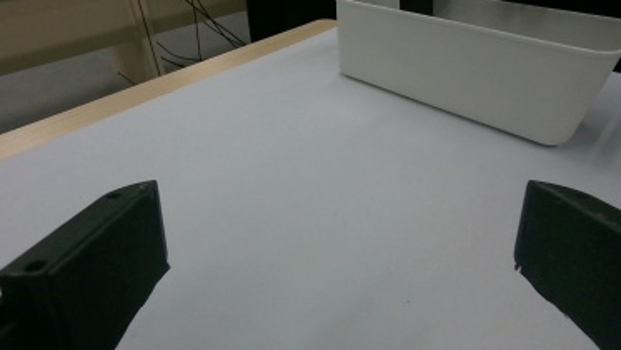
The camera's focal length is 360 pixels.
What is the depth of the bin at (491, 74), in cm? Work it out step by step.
Physical span ≈ 25.8 cm
Edges: (338, 19), (601, 86)
Span in pixels = √((601 − 338)² + (86 − 19)²) = 271 px
Depth = focal length × physical span / span in pixels = 360 × 25.8 / 271 = 34.3 cm
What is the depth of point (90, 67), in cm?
210.5
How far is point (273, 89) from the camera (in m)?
0.443
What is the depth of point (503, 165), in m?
0.322
